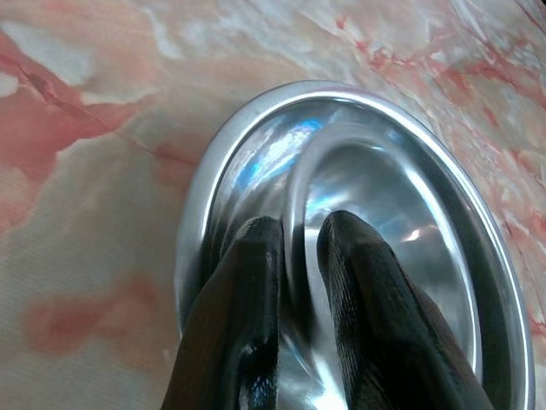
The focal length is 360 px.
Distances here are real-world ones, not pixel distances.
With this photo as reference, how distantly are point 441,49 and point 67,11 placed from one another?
34.3 cm

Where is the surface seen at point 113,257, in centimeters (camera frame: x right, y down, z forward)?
(-5.6, 1.8, 12.3)

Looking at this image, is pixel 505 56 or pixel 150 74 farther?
pixel 505 56

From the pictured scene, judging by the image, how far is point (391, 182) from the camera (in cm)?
16.7

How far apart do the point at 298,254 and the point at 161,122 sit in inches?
3.67

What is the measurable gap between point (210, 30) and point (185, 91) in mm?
51

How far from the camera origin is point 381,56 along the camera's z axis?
11.27 inches

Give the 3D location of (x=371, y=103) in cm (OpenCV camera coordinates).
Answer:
(4.5, -4.6, 16.1)

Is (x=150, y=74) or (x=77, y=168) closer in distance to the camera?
(x=77, y=168)

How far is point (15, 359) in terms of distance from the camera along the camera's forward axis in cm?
10.0

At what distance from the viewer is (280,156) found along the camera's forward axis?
0.475 feet

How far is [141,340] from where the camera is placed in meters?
0.118

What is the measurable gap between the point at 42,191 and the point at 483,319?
19.4cm

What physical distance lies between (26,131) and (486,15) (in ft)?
1.920

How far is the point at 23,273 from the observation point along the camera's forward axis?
0.109 m

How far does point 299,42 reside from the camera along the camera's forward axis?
0.767ft

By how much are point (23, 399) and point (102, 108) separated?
0.341 ft

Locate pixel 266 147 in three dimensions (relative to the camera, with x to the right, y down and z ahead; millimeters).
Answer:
(-2, -23, 142)

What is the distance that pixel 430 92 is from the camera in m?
0.310

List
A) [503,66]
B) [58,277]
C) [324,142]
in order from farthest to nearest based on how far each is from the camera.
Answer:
[503,66] > [324,142] > [58,277]

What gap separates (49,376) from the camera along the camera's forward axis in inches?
4.04

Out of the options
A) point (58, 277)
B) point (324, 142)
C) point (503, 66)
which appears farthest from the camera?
point (503, 66)
